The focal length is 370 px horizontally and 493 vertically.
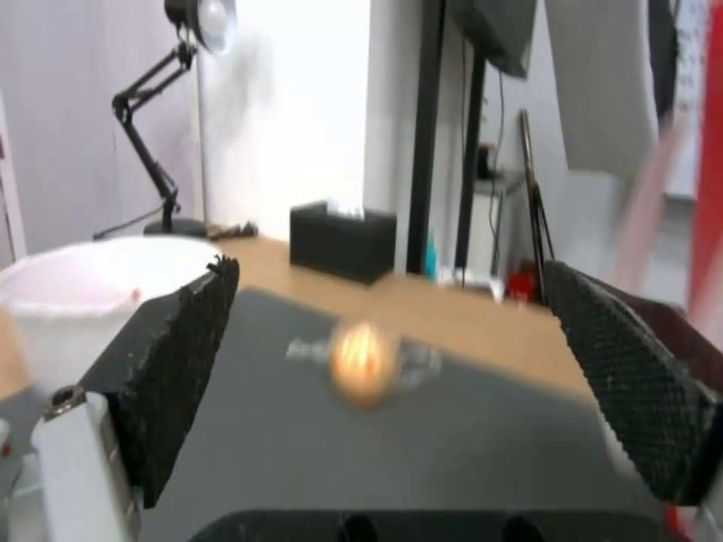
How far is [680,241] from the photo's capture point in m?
2.412

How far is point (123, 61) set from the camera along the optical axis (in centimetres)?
111.4

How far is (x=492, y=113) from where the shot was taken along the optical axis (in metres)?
2.709

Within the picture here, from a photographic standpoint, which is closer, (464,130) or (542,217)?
(464,130)

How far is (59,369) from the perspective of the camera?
14.28 inches

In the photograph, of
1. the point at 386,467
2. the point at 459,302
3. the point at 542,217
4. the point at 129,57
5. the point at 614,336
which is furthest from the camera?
the point at 542,217

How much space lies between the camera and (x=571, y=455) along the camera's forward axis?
361 millimetres

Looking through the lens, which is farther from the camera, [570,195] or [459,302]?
[570,195]

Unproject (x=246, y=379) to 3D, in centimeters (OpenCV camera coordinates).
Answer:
(-14.0, 9.9, 44.1)

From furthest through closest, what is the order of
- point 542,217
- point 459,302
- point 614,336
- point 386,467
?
point 542,217, point 459,302, point 386,467, point 614,336

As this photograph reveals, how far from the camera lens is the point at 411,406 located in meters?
0.415

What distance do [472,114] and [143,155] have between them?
1.053 meters

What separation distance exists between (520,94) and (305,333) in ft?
8.782

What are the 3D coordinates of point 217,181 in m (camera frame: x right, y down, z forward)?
(-0.430, -0.195, 1.084)

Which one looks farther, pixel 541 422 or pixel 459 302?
pixel 459 302

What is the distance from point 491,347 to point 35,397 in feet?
1.868

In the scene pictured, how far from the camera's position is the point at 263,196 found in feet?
3.286

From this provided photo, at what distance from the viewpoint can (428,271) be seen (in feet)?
3.427

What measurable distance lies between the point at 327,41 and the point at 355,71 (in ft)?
0.294

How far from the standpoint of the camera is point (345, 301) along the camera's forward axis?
670 mm

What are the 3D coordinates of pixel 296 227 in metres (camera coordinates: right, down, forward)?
(-0.142, -0.068, 0.790)

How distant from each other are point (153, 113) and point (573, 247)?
2.730m

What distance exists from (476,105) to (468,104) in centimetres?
2.8
